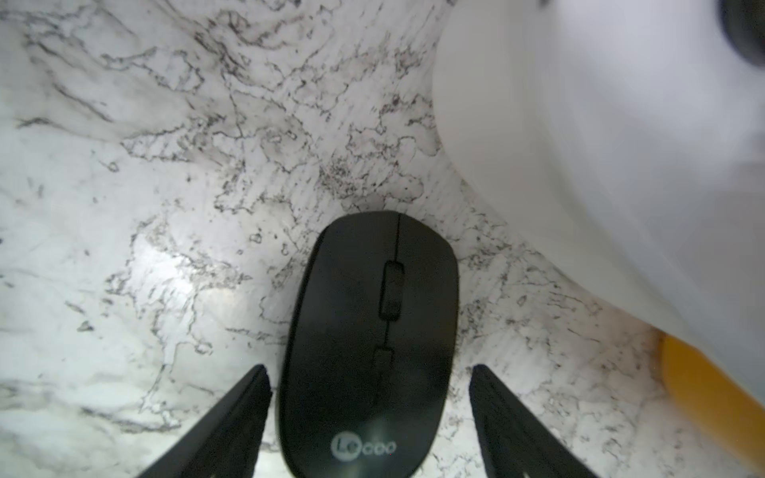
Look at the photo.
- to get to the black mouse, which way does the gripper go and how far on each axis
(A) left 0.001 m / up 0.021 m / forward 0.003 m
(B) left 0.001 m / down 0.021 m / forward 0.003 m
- A
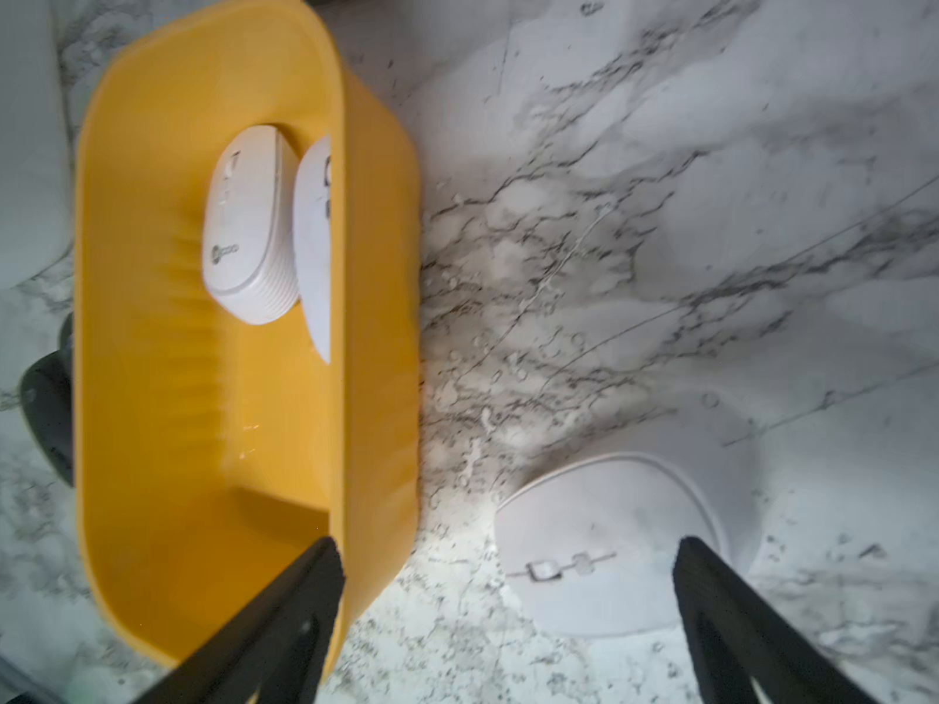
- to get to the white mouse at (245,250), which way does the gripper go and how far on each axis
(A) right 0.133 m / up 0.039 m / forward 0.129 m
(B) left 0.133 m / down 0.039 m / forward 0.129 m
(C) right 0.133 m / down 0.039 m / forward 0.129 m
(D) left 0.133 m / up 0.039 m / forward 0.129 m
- D
